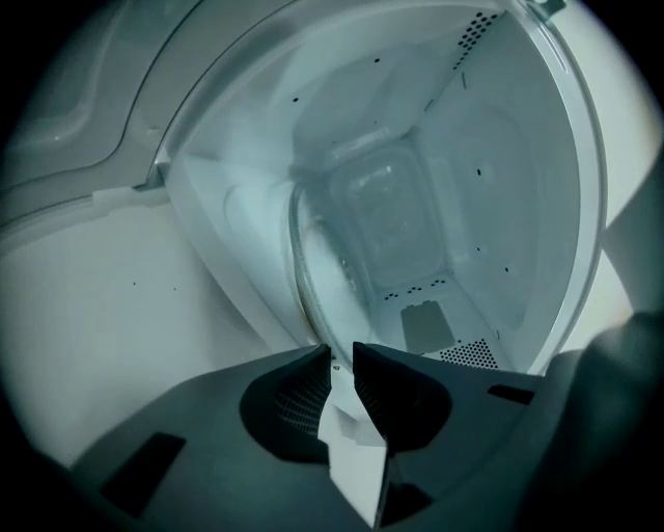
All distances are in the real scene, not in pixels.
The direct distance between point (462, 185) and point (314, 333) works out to 25.5 cm.
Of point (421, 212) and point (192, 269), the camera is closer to point (192, 269).
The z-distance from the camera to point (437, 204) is 23.7 cm.
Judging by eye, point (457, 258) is 24.9 cm from the camera.
